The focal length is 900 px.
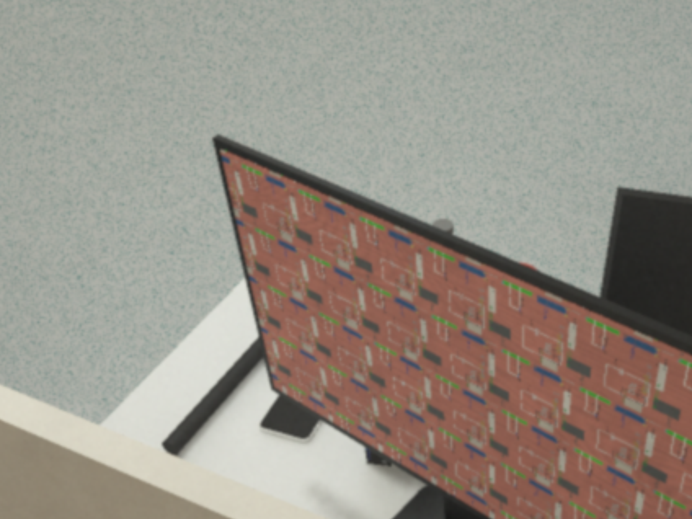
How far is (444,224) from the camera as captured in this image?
128.4 centimetres

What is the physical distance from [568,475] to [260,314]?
365 mm

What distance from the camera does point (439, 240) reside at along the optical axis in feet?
2.193

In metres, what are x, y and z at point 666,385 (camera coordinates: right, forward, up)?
(0.214, 0.583, -0.084)

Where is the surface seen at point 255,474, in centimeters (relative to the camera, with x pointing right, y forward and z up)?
(-11.0, 109.5, -26.1)

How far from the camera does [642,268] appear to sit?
45.34 inches

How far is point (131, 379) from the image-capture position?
244.5 cm

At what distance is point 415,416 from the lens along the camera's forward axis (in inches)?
32.55

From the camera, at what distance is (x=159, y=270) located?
9.225 feet

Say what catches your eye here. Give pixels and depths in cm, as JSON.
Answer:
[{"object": "monitor", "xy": [513, 403], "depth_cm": 71.1}]

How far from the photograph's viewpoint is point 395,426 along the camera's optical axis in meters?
0.862

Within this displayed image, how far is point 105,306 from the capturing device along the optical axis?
8.865 ft
